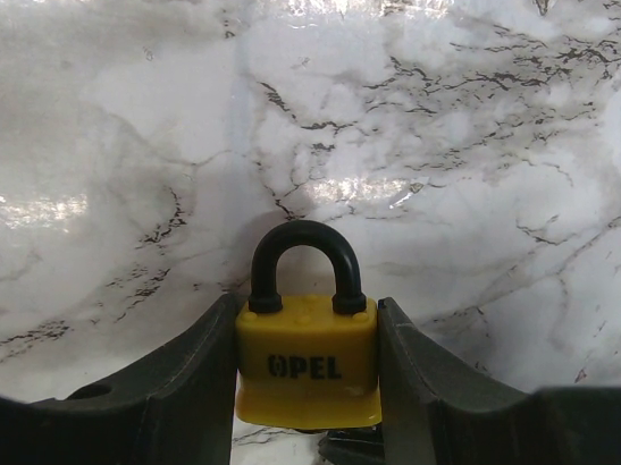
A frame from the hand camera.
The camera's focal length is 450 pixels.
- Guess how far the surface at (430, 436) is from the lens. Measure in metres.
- The camera is 0.065 metres from the surface at (430, 436).
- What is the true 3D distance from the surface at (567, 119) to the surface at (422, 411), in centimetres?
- About 13.7 centimetres.
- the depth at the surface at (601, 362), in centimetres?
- Close to 22.3 centimetres.
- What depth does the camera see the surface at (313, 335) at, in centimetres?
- Its depth is about 12.7 centimetres.
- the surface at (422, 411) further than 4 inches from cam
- No.
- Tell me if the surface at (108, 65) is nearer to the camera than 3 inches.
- No.
